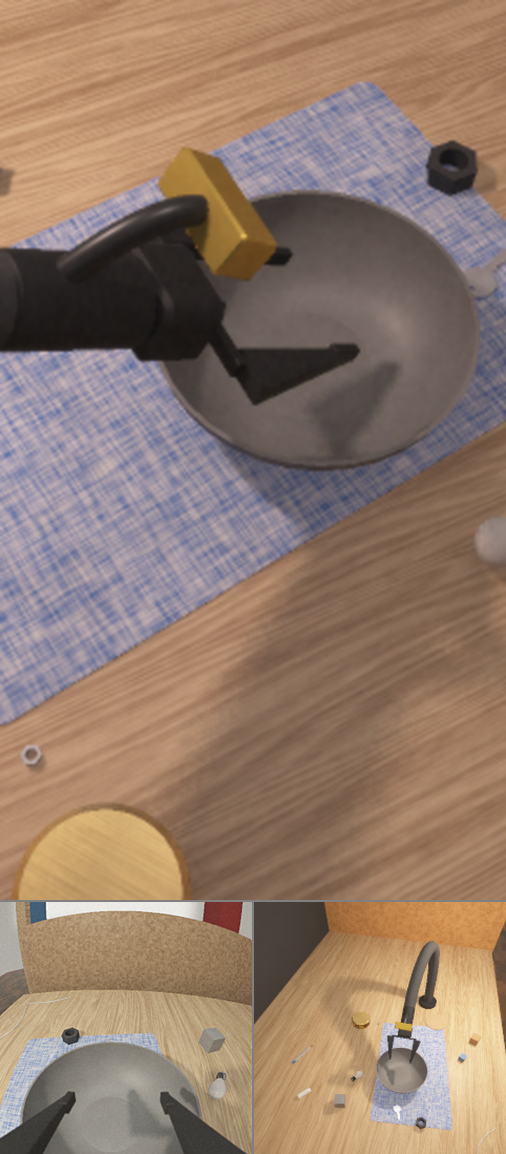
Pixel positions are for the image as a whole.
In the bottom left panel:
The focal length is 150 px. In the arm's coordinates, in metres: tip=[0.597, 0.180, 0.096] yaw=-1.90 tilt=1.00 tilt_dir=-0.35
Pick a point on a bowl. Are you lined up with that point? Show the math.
Bowl: pixel (111, 1122)
Spot straight below the gripper: (119, 1128)
Gap right in the image: about -0.010 m
Gap up in the image: about 0.008 m
Image right, in the arm's axes = (cos(yaw), sin(yaw)) = (cos(-1.90), sin(-1.90)) = (-0.323, -0.946)
Image up, in the arm's axes = (-sin(yaw), cos(yaw)) = (0.946, -0.323)
Move = gap right * image right + gap up * image up = -0.010 * (-0.323, -0.946) + 0.008 * (0.946, -0.323) = (0.011, 0.007) m
New position = tip + move = (0.597, 0.180) + (0.011, 0.007) = (0.608, 0.187) m
Distance to move = sqrt(0.011^2 + 0.007^2) = 0.013 m
Lined up (within 0.02 m)? 0.013 < 0.02, so yes
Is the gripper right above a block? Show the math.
Block: pixel (212, 1040)
Spot straight below the gripper: (119, 1128)
Gap right in the image: about 0.173 m
Gap up in the image: about 0.144 m
Image right, in the arm's axes = (cos(yaw), sin(yaw)) = (cos(-1.90), sin(-1.90)) = (-0.323, -0.946)
Image up, in the arm's axes = (-sin(yaw), cos(yaw)) = (0.946, -0.323)
Move = gap right * image right + gap up * image up = 0.173 * (-0.323, -0.946) + 0.144 * (0.946, -0.323) = (0.080, -0.210) m
New position = tip + move = (0.597, 0.180) + (0.080, -0.210) = (0.677, -0.030) m
Distance to move = sqrt(0.080^2 + (-0.210)^2) = 0.225 m
Lined up (within 0.02 m)? 0.225 >= 0.02, so no
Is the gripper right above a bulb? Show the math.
Bulb: pixel (218, 1087)
Spot straight below the gripper: (119, 1128)
Gap right in the image: about 0.142 m
Gap up in the image: about 0.041 m
Image right, in the arm's axes = (cos(yaw), sin(yaw)) = (cos(-1.90), sin(-1.90)) = (-0.323, -0.946)
Image up, in the arm's axes = (-sin(yaw), cos(yaw)) = (0.946, -0.323)
Move = gap right * image right + gap up * image up = 0.142 * (-0.323, -0.946) + 0.041 * (0.946, -0.323) = (-0.007, -0.148) m
New position = tip + move = (0.597, 0.180) + (-0.007, -0.148) = (0.590, 0.032) m
Distance to move = sqrt((-0.007)^2 + (-0.148)^2) = 0.148 m
Lined up (within 0.02 m)? 0.148 >= 0.02, so no
